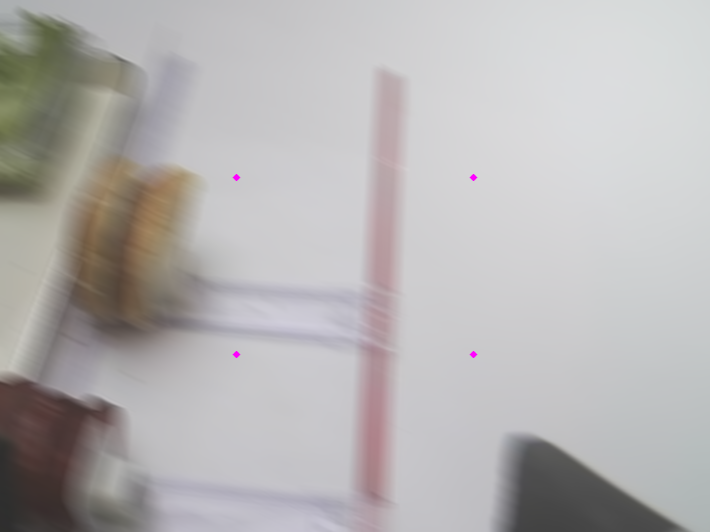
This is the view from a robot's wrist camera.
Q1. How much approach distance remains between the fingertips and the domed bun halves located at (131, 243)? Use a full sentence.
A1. To be level with the domed bun halves located at (131, 243), the gripper must still advance 23.4 cm.

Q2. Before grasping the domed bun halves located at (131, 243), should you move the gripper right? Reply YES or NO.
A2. NO

